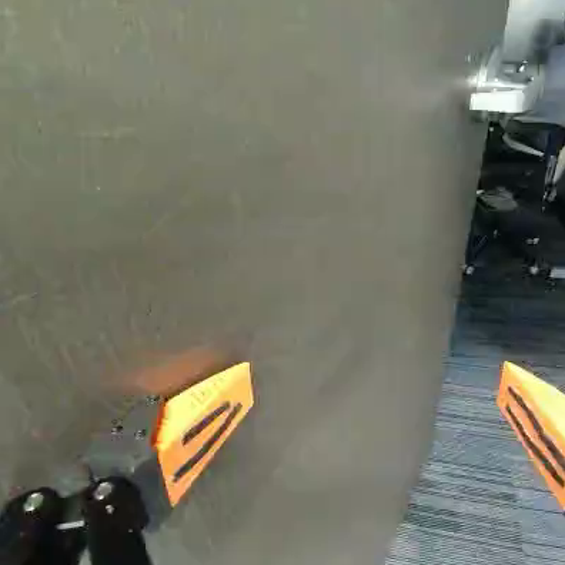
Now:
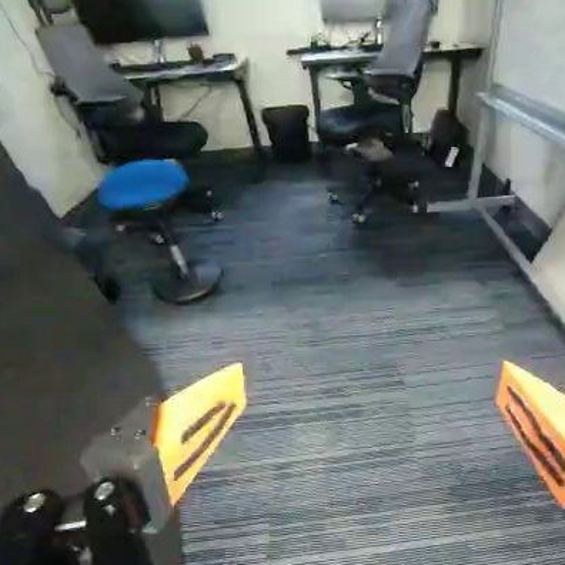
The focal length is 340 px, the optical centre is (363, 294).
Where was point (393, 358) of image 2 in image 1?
[501, 459]
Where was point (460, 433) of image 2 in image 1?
out of view
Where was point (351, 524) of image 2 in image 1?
out of view
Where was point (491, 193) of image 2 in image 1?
out of view
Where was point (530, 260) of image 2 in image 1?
out of view
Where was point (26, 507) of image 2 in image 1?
on the gripper
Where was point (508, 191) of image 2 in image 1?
out of view
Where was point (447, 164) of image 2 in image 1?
out of view
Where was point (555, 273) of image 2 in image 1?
out of view
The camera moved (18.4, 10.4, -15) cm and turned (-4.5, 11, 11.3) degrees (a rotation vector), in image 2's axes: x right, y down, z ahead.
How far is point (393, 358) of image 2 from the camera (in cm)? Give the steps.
In image 1: (501, 459)
Lens distortion: small
With the camera's turn undone = (501, 459) rotated by (4.5, -11, -11.3) degrees = (451, 397)
Disparity in x = 451 - 393 = 58 px
Pixels from centre = 451 - 363 = 88 px
Depth = (focal length · move right - pixels from centre · move ahead) / disparity = (340 · 18.4 - 88 · (-15)) / 58 = (6256 - (-1320)) / 58 = 7576 / 58 = 130.6 cm
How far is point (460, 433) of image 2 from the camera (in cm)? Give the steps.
In image 1: out of view, so can't triangulate
Depth by eye ≈ 106.3 cm
